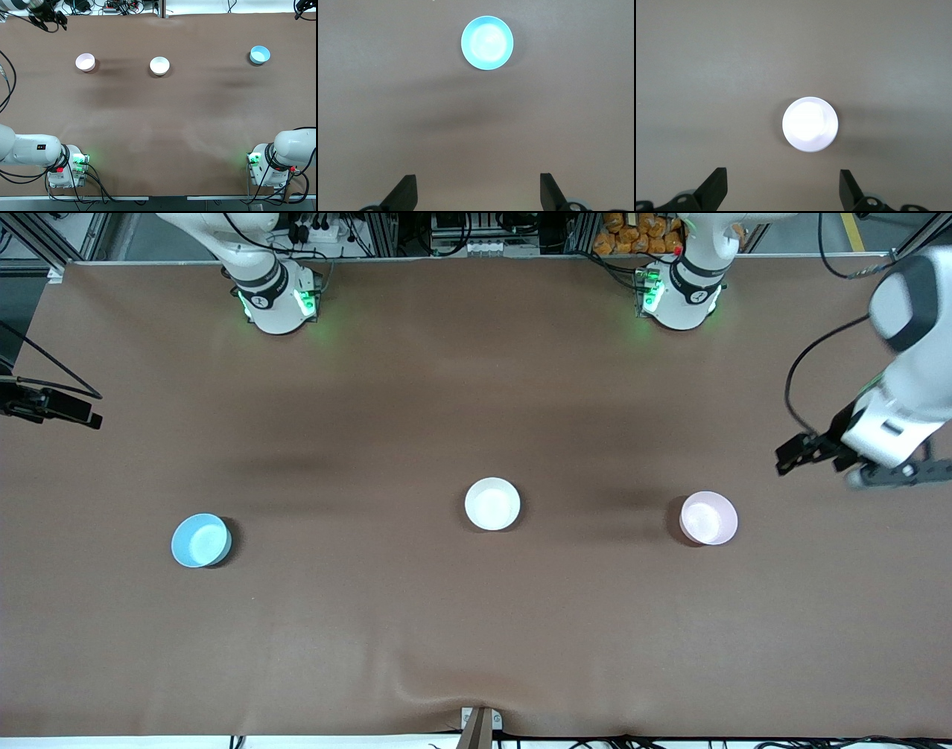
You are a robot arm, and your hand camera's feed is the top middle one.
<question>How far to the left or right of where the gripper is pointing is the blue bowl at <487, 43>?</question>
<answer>1 mm to the right</answer>
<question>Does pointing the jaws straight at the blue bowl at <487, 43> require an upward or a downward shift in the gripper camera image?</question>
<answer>up</answer>
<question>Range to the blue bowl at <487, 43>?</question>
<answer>approx. 514 mm</answer>
